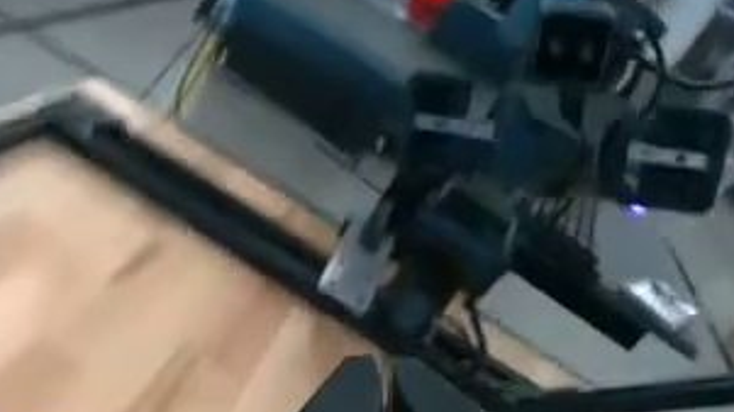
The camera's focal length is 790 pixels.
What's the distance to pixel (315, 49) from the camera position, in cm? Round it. 105
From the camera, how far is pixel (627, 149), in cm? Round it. 50
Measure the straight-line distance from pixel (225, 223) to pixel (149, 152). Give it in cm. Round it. 11
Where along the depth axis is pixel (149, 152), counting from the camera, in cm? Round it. 75
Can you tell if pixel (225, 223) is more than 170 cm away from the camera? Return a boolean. false
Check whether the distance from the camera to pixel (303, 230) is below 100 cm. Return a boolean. true
